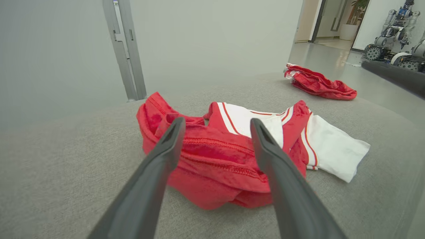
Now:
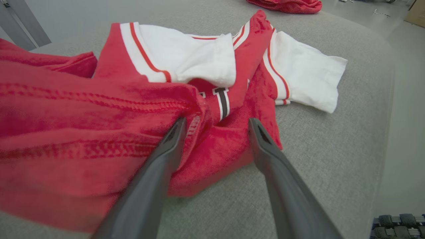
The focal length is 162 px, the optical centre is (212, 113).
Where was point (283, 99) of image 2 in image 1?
[313, 166]
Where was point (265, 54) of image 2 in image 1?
[303, 131]
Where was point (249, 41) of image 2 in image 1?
[292, 121]
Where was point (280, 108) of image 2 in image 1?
[310, 171]
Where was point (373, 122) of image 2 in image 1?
[388, 198]
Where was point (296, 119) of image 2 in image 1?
[320, 181]
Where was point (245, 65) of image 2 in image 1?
[287, 138]
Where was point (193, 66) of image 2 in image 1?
hidden
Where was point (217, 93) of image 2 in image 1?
hidden
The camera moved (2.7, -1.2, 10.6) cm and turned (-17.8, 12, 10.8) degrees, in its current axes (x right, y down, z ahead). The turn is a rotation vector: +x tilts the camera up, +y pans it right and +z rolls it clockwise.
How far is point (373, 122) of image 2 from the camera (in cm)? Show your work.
Same point in image 1: (388, 198)
Lens distortion: too large to triangulate
Depth by eye ≈ 17.9 cm
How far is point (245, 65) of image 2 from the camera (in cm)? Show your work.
Same point in image 1: (287, 138)
Lens distortion: small
Corrected for the turn = (287, 138) rotated by (17.8, -12, -10.8) degrees = (248, 77)
Disparity in y = 77 − 65 = 12 px
Pixels from centre = 77 − 113 = -36 px
Depth = (focal length × move down − pixels from centre × move ahead) ÷ disparity = (162 × (-1.2) − (-36) × 10.6) ÷ 12 = (-194.4 − (-381.6)) ÷ 12 = 187.2 ÷ 12 = 15.6 cm
